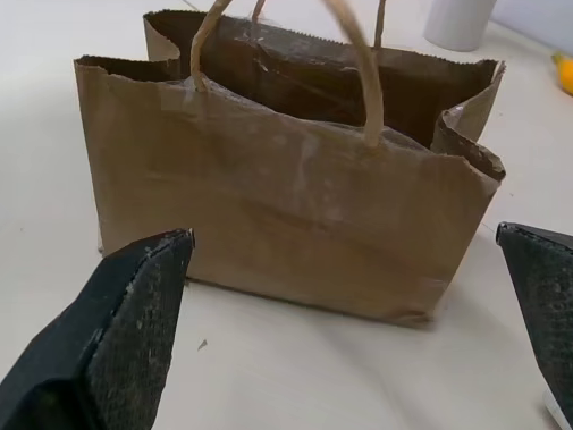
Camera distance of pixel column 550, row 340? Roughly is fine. Maybe 8 centimetres.
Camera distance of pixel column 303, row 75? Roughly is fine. Maybe 26 centimetres.
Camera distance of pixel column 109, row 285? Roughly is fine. Maybe 7 centimetres.
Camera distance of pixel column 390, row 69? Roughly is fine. Maybe 26 centimetres.
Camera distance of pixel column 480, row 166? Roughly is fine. Maybe 19 centimetres.
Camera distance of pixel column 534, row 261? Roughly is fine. Maybe 9 centimetres.
